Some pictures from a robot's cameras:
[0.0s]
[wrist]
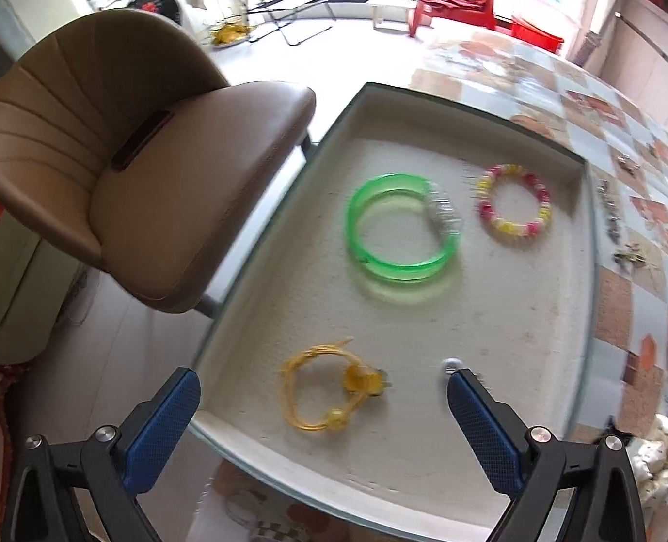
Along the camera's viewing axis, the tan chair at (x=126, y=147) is 488mm out.
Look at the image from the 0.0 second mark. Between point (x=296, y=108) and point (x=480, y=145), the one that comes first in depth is point (x=480, y=145).
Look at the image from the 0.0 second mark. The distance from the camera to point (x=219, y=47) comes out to 1582mm.
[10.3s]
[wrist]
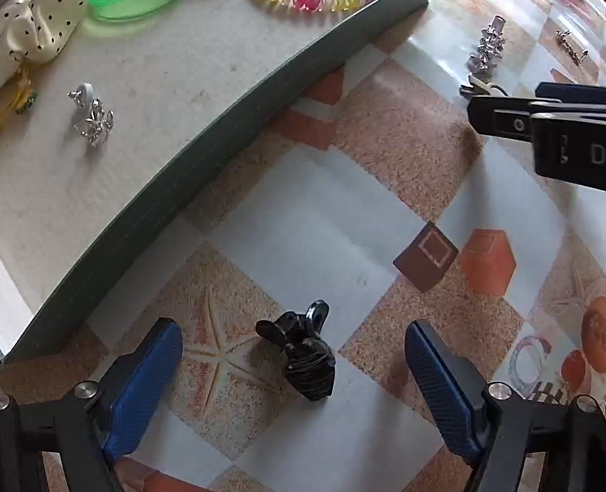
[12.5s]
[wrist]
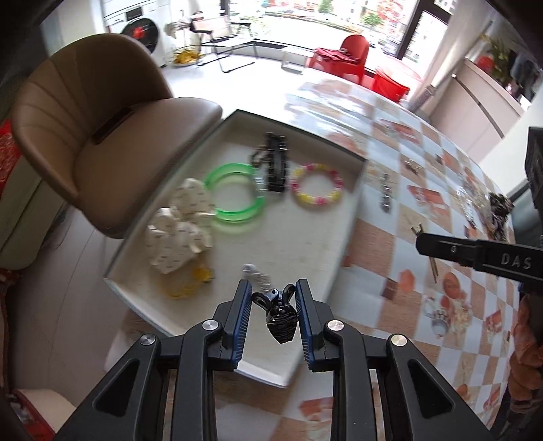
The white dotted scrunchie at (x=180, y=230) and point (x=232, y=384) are 160mm apart.
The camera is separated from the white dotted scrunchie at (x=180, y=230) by 180mm.
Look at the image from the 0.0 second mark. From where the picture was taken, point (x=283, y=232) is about 189mm away.
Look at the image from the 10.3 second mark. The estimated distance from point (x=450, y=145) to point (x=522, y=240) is 58mm.
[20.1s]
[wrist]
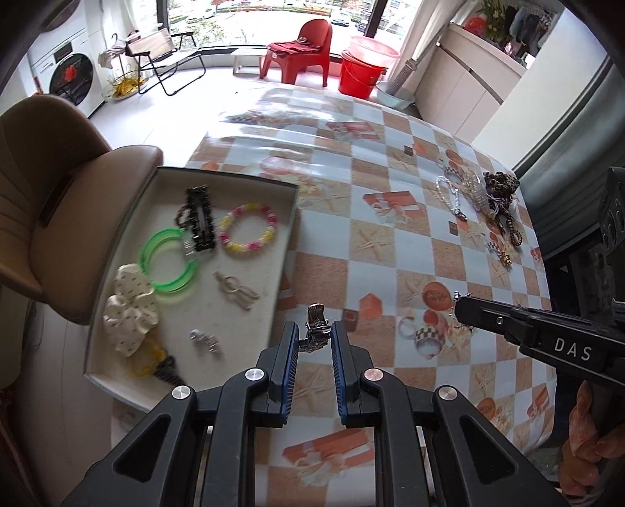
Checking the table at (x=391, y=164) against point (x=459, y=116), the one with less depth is the table at (x=391, y=164).
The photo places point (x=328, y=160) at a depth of 361mm.
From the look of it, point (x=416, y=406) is 67mm from the camera.
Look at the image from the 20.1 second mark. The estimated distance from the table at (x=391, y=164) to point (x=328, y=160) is 116mm.
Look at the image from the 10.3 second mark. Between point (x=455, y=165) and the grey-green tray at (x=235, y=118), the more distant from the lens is point (x=455, y=165).
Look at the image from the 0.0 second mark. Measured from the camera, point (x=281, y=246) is 192mm away.
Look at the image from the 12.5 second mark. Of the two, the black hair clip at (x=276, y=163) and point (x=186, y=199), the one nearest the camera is point (x=186, y=199).
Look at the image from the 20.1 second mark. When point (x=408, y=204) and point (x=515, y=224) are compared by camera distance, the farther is point (x=515, y=224).
